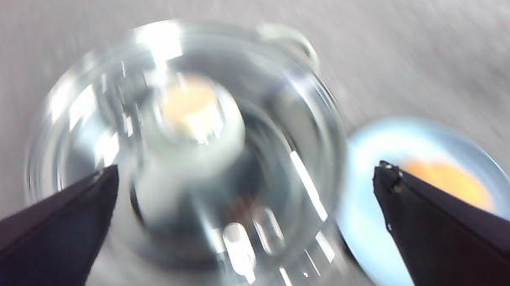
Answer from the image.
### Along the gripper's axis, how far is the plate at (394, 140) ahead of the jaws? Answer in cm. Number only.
28.7

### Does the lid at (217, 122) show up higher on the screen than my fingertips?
yes

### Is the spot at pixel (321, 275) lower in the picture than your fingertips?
yes

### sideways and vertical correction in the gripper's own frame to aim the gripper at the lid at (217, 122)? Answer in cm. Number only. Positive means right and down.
[-2.0, 3.1]

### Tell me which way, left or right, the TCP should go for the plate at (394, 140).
right

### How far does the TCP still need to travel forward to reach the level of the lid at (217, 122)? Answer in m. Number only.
0.114

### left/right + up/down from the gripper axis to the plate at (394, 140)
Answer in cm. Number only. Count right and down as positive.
[17.1, 13.1]

